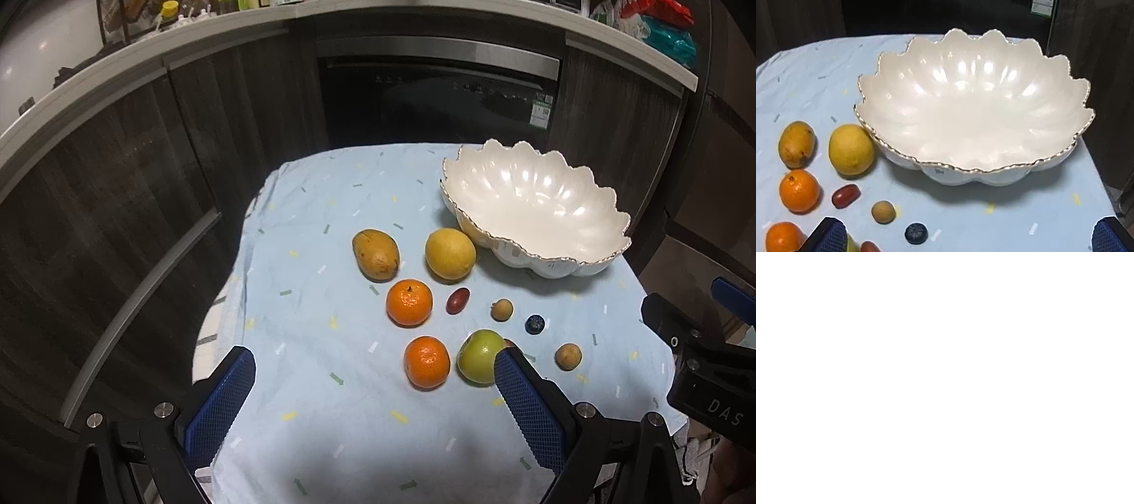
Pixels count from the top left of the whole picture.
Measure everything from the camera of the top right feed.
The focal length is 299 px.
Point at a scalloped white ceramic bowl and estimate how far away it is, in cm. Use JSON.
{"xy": [975, 113], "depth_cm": 40.0}
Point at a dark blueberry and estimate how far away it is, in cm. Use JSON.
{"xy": [916, 233], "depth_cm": 26.6}
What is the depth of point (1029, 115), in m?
0.399
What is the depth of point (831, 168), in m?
0.331
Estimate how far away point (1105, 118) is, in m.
0.675
